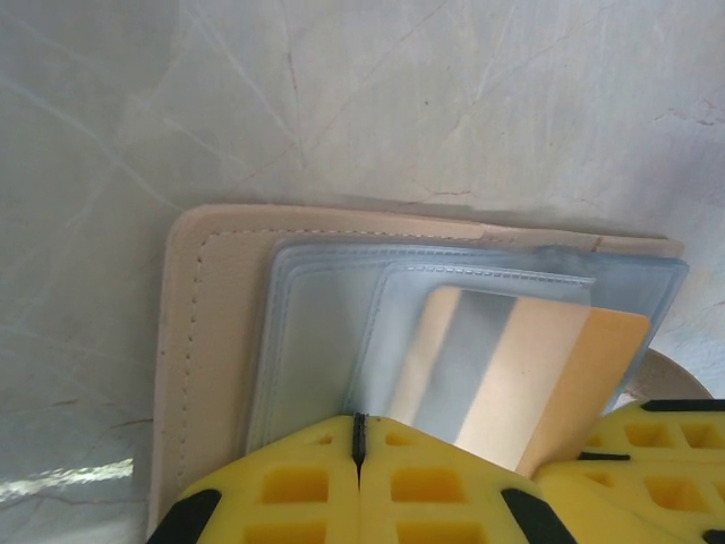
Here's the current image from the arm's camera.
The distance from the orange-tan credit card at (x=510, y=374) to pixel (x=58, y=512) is 3.6in.
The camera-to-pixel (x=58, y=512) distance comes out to 2.7in.
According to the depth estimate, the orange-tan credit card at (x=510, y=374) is 4.0in from the camera.
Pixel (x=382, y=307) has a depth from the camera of 3.3in.
